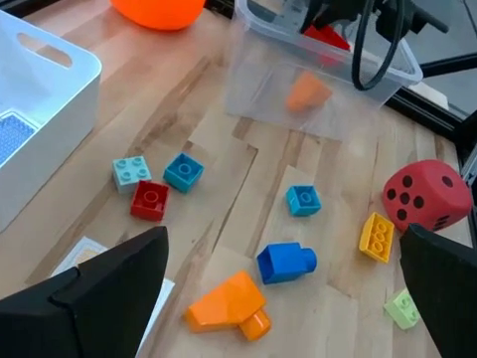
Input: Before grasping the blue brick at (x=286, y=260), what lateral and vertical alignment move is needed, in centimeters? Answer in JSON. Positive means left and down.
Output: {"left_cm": -2.3, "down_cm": 12.9}
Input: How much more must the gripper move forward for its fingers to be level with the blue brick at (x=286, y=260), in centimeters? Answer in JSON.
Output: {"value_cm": 18.3}
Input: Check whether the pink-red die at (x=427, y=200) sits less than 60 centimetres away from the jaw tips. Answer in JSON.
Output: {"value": true}
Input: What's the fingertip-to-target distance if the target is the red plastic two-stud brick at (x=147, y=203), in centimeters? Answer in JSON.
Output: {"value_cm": 23.7}
